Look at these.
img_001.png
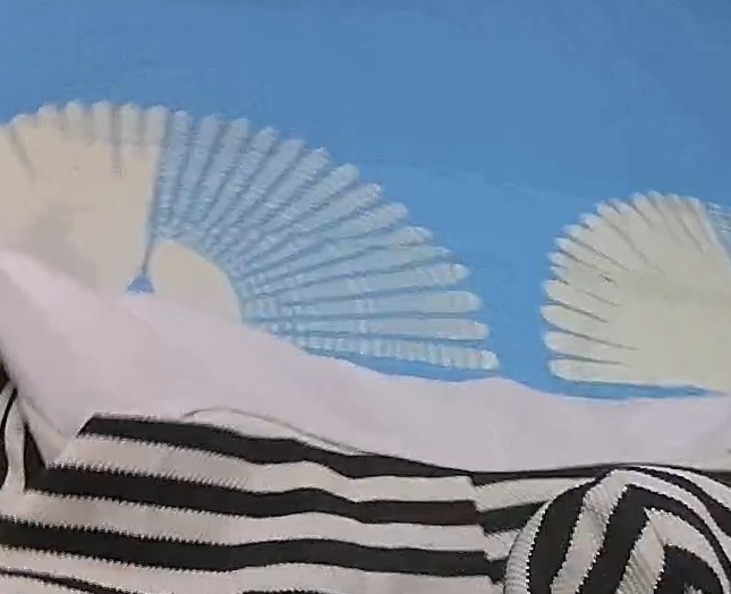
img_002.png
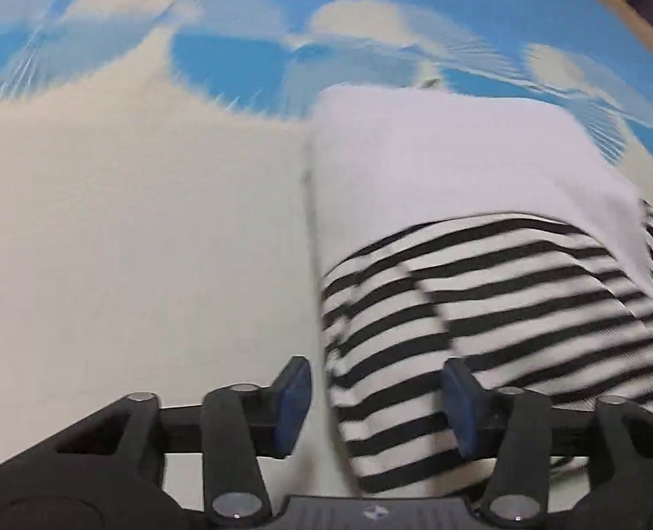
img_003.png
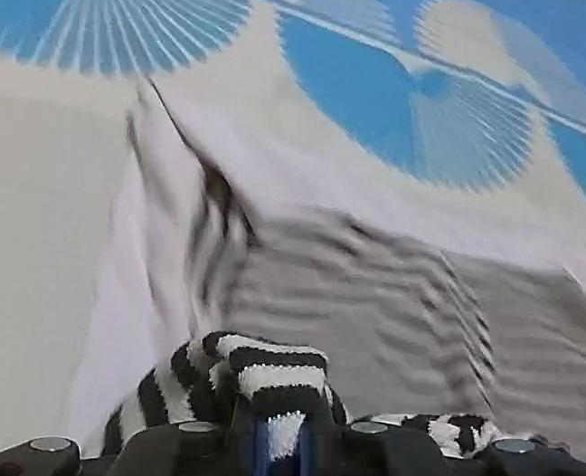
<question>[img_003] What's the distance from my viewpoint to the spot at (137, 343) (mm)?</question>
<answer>343 mm</answer>
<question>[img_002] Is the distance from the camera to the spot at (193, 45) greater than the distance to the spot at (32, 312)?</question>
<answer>Yes</answer>
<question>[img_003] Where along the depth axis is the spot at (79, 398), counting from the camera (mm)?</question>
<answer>315 mm</answer>
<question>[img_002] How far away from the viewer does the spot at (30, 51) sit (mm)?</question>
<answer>380 mm</answer>
